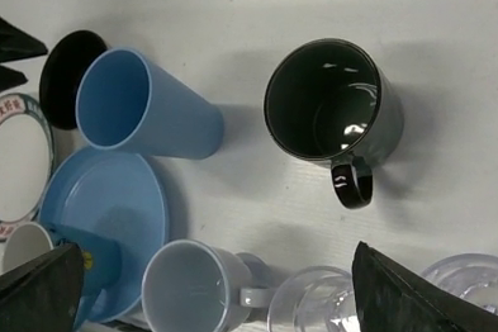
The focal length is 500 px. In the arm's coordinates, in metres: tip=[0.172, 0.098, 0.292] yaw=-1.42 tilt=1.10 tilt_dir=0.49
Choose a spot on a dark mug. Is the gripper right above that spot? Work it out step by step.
Dark mug: pixel (333, 113)
Where the gripper would land: (428, 256)
Offset right in the picture ~ -0.072 m
Offset up in the picture ~ 0.124 m
Picture right, in the arm's axes = (cos(yaw), sin(yaw)) = (cos(-1.42), sin(-1.42)) = (0.150, -0.989)
Picture up, in the arm's axes = (-sin(yaw), cos(yaw)) = (0.989, 0.150)
Move = offset right * picture right + offset up * picture up = -0.072 * (0.150, -0.989) + 0.124 * (0.989, 0.150) = (0.112, 0.090) m
Goal = tip + move = (0.172, 0.098) + (0.112, 0.090) = (0.284, 0.188) m
Length of the move = sqrt(0.112**2 + 0.090**2) = 0.144 m
Lined up (within 0.02 m)? 0.144 >= 0.02, so no
